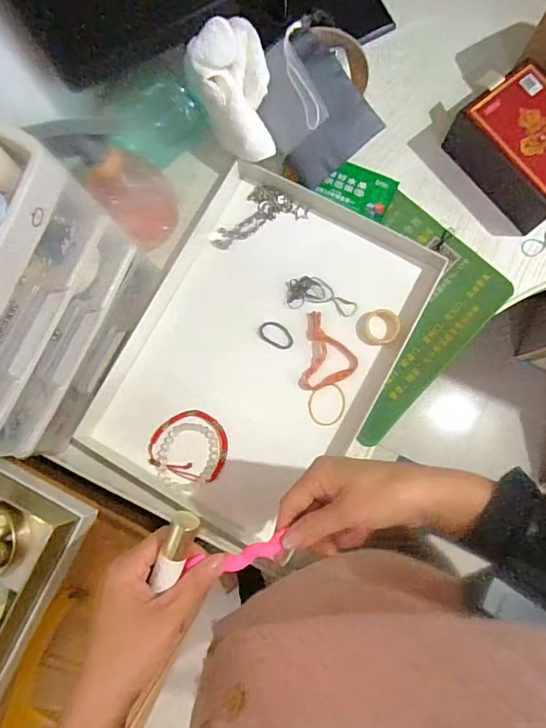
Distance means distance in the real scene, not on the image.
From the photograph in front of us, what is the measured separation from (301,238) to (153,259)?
166 millimetres

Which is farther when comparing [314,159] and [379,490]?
[314,159]

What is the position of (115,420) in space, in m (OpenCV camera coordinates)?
(-0.170, 0.061, 0.504)

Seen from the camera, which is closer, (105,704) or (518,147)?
(105,704)

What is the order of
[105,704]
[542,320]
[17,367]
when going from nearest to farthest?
[105,704] < [17,367] < [542,320]

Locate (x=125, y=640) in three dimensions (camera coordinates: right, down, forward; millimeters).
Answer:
(-91, 171, 287)

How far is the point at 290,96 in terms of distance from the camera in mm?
463

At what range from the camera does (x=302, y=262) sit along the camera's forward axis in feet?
1.71

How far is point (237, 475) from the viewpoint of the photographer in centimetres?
48.4

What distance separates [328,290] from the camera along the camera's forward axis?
50.3 cm

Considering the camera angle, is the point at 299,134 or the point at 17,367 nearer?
the point at 17,367

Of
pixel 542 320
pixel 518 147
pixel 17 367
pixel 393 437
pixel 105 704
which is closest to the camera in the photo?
pixel 105 704

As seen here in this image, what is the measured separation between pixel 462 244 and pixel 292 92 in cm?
23.7

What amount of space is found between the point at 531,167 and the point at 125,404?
0.48 m

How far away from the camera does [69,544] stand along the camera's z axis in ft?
1.28

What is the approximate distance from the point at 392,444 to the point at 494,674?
3.911 ft

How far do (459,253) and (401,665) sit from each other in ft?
1.34

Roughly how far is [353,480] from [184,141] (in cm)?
41.5

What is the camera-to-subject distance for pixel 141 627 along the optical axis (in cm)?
29.4

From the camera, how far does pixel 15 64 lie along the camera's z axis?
17.61 inches

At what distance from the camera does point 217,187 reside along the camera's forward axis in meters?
0.53

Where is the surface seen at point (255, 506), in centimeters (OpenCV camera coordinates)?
(-1.8, 14.5, 47.5)

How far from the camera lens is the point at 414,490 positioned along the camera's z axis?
0.32 metres
